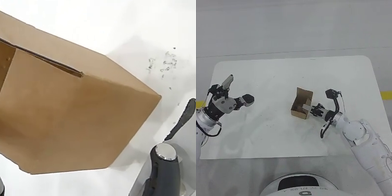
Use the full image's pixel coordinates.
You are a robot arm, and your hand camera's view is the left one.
Along the optical axis, point (122, 195) is offset behind point (67, 119) by 1.8 inches.
A string stretched from point (27, 109) to the carton at (65, 106) would measure 1.0 inches.
In camera coordinates, the carton at (65, 106) has a depth of 4.7 inches.
The distance from the camera to point (76, 37) is 9.9 inches.
In this image, the depth of point (88, 131) is roughly 5.4 inches.
In the real scene, point (67, 119) and point (76, 37) are separated by 6.1 inches, point to point.
Of point (185, 100) and point (146, 184), the one with the larger depth is point (185, 100).
